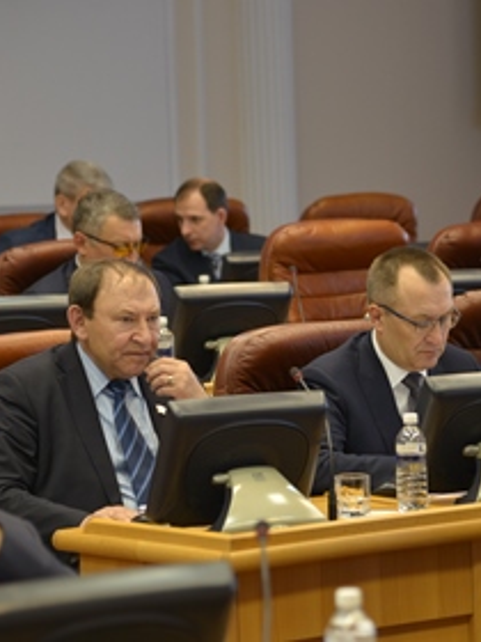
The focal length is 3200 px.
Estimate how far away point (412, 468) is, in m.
6.83
